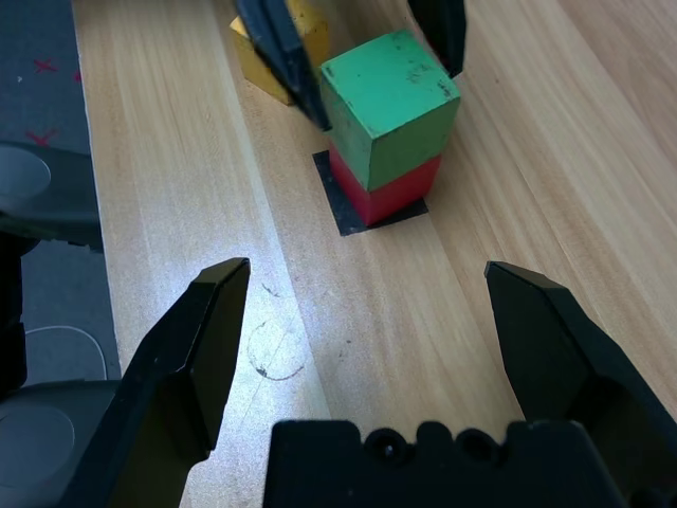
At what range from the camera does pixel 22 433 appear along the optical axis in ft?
0.965

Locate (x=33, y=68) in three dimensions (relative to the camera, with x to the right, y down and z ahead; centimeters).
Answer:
(-87.1, -54.0, 120.4)

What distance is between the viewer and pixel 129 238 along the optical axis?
8.53 inches

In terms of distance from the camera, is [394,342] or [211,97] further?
[211,97]

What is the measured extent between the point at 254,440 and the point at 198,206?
12.0 cm

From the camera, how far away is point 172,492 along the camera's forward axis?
0.257 ft

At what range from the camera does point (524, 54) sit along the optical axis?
25.3 cm

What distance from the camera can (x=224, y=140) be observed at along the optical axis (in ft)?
0.781

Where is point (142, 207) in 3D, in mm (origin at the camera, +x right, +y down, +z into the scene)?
(-102, -25, 223)

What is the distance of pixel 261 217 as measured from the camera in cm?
22.0

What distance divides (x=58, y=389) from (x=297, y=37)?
321mm

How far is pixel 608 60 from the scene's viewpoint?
248 mm

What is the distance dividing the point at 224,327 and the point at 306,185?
0.137 metres

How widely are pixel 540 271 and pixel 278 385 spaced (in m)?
0.137

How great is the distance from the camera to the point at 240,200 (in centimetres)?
22.4

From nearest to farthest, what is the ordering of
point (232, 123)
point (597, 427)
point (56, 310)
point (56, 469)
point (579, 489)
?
point (579, 489), point (597, 427), point (232, 123), point (56, 469), point (56, 310)

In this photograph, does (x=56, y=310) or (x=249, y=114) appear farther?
(x=56, y=310)

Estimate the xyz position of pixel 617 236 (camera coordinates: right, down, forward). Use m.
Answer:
(0.143, -0.009, 0.208)

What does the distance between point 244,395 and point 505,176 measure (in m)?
0.174

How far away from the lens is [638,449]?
7.1 cm

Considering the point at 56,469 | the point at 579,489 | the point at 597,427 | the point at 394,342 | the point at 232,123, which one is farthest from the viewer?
the point at 56,469

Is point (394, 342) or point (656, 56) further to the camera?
point (656, 56)
